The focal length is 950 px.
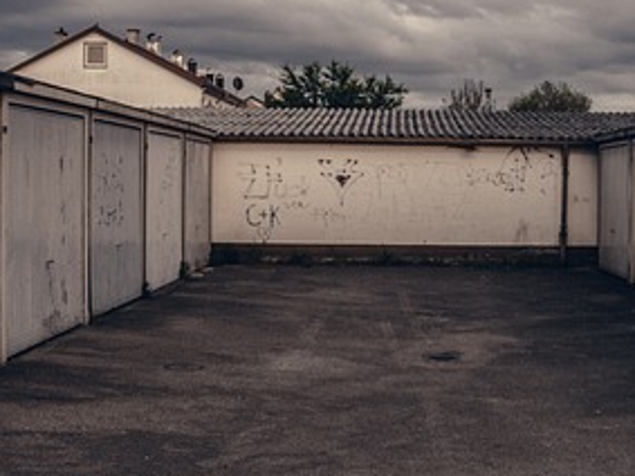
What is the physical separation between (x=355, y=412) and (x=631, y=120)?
19059mm

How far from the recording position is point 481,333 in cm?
1210

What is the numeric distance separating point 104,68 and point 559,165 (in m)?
31.5

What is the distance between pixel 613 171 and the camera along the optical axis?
1939cm

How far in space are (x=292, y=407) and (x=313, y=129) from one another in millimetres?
14800

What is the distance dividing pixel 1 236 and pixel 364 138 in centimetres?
1239

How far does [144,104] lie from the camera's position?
1848 inches

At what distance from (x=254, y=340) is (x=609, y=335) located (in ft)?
14.5

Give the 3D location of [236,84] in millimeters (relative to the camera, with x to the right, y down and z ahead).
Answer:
(-5558, -10766, 67271)

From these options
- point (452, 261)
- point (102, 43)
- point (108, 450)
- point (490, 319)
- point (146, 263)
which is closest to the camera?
point (108, 450)

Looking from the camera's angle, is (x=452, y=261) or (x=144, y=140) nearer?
(x=144, y=140)

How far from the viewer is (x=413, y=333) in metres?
12.1

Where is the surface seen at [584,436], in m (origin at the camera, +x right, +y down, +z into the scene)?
(2.06, 1.53, 7.27)

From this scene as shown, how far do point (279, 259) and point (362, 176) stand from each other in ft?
8.73

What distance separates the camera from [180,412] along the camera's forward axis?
830 cm

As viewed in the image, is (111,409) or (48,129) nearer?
(111,409)

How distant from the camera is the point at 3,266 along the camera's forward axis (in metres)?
10.1

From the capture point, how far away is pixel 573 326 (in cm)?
1257

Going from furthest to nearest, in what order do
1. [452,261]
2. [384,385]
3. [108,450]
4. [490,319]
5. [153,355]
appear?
[452,261], [490,319], [153,355], [384,385], [108,450]

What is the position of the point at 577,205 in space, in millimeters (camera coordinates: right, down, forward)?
(5904, -728, 21170)

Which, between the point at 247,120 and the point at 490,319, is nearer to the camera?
the point at 490,319

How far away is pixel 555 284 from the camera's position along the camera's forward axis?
1776cm

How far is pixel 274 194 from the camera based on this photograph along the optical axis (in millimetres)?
21941
